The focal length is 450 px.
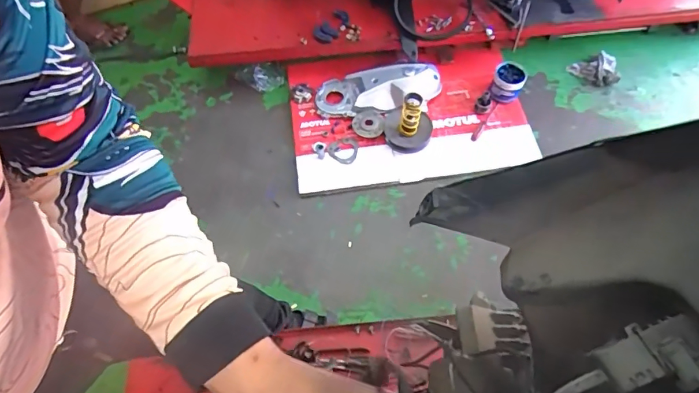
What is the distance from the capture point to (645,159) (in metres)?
0.28

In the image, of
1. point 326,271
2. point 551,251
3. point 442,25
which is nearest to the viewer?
point 551,251

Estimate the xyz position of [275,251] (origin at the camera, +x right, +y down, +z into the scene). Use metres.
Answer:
(-0.222, 0.167, 1.366)

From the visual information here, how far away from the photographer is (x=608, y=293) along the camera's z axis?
0.29 m

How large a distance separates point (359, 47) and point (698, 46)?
4.159 ft

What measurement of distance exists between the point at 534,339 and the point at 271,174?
4.082ft

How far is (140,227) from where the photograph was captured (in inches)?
13.08

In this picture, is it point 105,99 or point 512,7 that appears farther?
point 512,7

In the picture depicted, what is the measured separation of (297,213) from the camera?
1424 mm

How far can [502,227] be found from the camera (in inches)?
13.18

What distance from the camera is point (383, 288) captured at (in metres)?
1.32

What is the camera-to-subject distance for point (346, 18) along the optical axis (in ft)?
5.05

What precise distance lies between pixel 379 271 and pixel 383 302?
0.09 metres

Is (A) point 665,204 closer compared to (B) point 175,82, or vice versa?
(A) point 665,204

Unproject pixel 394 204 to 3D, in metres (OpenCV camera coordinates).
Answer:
(0.143, 0.025, 1.426)

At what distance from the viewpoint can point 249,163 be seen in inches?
61.17

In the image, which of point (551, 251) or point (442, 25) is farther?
point (442, 25)

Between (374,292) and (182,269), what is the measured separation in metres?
1.03

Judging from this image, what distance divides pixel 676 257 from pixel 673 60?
183.7cm

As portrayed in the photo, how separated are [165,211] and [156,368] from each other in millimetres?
851

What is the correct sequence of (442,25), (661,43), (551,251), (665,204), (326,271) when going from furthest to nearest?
(661,43), (442,25), (326,271), (551,251), (665,204)

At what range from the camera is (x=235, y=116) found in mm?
1616

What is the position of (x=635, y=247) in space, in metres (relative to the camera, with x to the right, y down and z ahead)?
(0.180, 0.032, 0.286)
